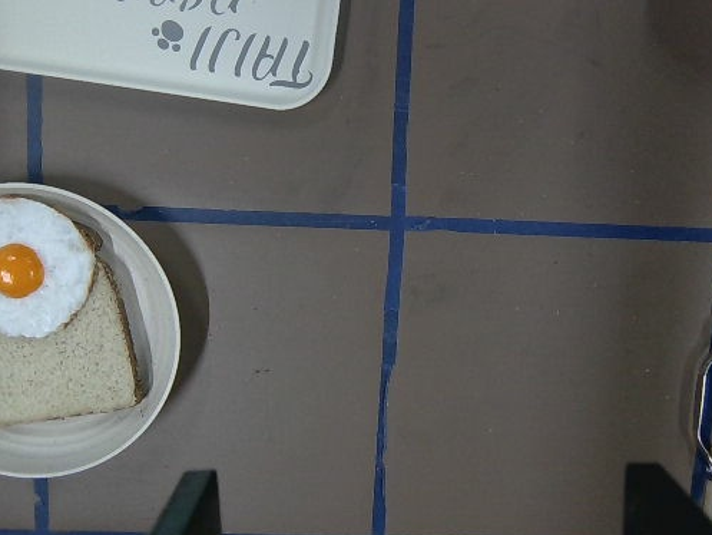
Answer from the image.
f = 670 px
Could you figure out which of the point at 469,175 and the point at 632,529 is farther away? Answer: the point at 469,175
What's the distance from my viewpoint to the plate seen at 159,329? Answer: 46.1 centimeters
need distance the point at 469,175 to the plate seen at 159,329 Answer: 23.7 centimeters
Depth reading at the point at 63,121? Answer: 44.4 centimeters
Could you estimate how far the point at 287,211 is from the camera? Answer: 45.8 centimeters
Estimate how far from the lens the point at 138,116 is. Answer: 44.4 centimeters
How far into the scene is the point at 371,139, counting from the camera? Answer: 45.0 centimeters
